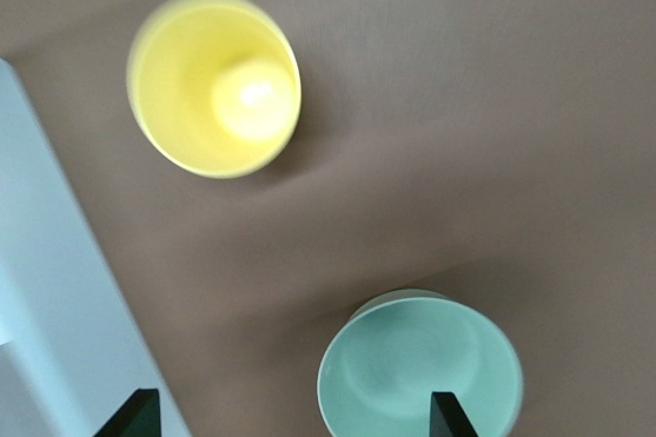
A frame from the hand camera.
**Question:** What side-to-side motion aligns the claw with the pale green bowl at [417, 381]?
**Answer:** right by 7.5 centimeters

**Question:** my fingertips and the yellow cup at [214, 85]: how far apart?
**Answer:** 19.3 centimeters

**Question:** How far forward, along the gripper's axis, is the pale green bowl at [417, 381] from the tips of the jaws?
**Answer:** 15.6 centimeters

